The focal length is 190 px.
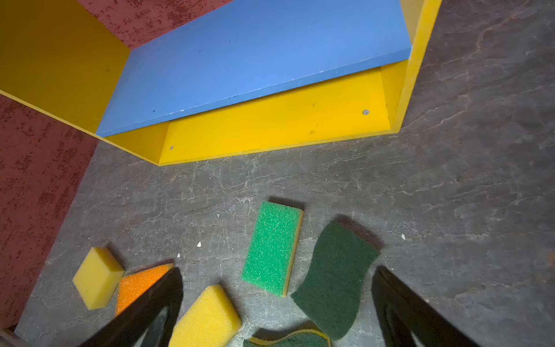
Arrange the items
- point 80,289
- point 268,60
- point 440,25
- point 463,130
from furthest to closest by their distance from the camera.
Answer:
1. point 80,289
2. point 440,25
3. point 463,130
4. point 268,60

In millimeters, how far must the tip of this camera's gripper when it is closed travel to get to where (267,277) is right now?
201

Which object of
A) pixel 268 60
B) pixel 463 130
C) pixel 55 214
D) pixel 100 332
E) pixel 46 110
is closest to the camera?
pixel 100 332

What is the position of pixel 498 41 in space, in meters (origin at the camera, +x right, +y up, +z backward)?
(0.329, 0.175, -0.284)

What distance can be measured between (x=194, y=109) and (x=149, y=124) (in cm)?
9.6

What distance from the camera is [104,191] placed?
53.4 cm

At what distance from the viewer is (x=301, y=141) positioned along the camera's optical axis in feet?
1.116

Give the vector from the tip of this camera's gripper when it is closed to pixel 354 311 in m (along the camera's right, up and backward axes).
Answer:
(0.093, -0.103, -0.129)

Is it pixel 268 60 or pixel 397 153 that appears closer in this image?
pixel 268 60

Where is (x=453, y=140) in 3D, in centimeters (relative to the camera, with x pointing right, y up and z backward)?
(24.3, 3.5, -26.3)

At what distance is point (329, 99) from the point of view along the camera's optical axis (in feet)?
1.135

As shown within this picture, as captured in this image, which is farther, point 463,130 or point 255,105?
point 255,105

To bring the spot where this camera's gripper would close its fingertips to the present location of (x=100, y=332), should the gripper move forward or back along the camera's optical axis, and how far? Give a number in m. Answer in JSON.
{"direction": "back", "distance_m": 0.033}

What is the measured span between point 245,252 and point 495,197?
334mm

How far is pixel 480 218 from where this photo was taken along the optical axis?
22.6 centimetres

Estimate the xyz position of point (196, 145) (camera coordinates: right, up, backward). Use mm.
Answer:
(-175, 49, -439)

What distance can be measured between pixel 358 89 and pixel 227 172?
27.9cm

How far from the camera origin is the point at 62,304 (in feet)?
1.448

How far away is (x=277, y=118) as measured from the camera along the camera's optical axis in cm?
37.5

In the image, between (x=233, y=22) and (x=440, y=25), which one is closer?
(x=233, y=22)

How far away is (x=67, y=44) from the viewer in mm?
330

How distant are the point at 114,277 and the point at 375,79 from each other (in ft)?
1.965

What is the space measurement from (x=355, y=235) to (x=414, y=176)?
11.4cm

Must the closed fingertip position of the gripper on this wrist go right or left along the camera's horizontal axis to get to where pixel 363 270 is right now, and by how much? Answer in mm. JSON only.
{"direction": "right", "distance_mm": 108}

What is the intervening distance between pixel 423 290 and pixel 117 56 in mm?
633

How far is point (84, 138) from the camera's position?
0.662 metres

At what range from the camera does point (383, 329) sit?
85 mm
